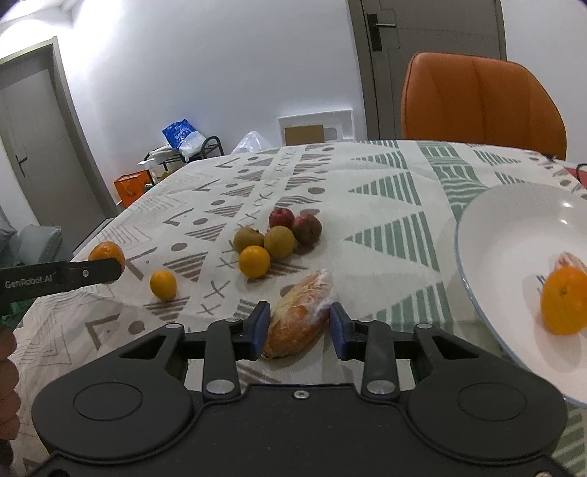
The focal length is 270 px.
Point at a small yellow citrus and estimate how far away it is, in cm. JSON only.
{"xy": [253, 259], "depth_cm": 20.5}
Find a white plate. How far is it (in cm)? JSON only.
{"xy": [512, 232], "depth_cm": 17.7}
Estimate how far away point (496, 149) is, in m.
0.333
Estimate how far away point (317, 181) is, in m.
0.319
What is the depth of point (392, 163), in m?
0.326
